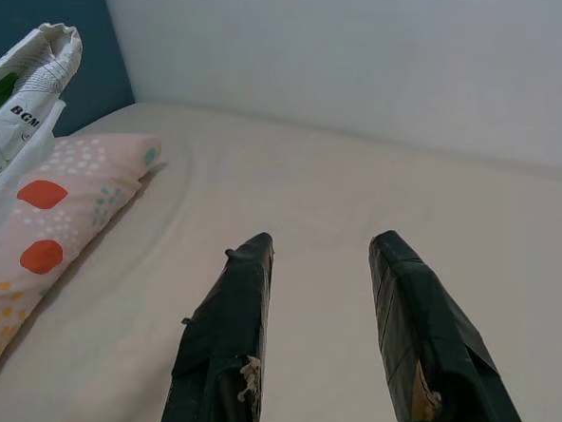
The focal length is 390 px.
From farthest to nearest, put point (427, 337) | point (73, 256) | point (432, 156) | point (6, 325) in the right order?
point (432, 156) > point (73, 256) > point (6, 325) > point (427, 337)

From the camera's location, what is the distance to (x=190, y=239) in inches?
26.17

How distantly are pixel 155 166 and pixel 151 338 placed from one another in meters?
0.444

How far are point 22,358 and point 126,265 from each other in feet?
0.587

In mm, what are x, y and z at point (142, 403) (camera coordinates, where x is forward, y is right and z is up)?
(450, -159, -221)

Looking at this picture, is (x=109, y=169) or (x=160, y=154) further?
(x=160, y=154)

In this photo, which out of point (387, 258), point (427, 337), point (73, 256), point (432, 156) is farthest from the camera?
point (432, 156)

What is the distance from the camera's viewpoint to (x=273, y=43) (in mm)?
893

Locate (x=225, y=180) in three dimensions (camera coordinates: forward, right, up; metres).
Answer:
(0.799, -0.115, 0.063)

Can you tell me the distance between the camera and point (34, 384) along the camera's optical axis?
48.1 cm

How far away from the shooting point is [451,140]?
0.822m

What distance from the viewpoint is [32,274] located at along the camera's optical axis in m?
0.527

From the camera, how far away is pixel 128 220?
0.716m

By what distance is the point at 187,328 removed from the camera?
71 mm

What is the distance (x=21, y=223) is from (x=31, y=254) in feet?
0.159

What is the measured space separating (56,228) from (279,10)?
63.5 cm

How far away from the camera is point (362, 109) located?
0.876 meters

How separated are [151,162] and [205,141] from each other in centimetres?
17.5

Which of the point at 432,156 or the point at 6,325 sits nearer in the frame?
the point at 6,325

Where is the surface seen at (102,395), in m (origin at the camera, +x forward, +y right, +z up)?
(0.461, -0.211, -0.217)

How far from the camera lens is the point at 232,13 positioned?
903mm

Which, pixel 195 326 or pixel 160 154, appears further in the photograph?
pixel 160 154

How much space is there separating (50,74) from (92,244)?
1.867 ft
